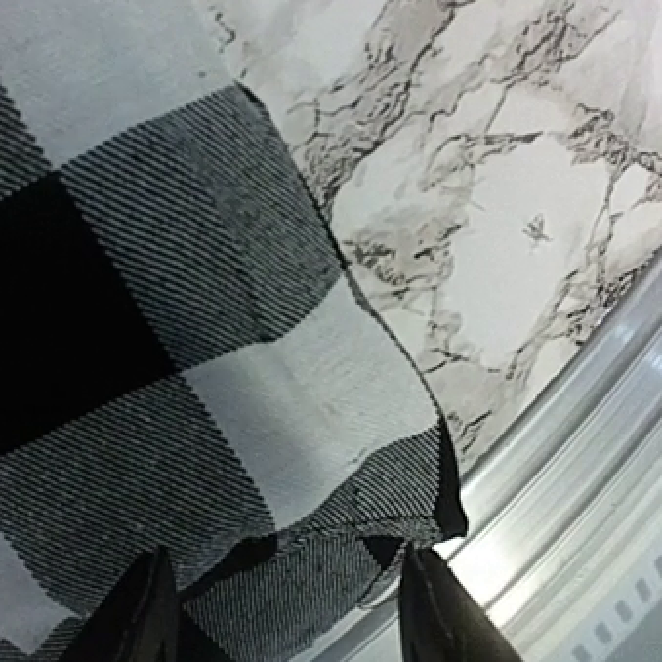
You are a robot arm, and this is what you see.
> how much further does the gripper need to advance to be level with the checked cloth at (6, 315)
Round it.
1 cm
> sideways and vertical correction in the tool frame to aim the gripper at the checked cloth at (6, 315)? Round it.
left by 4 cm; up by 4 cm
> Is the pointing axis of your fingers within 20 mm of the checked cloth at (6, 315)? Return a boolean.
false
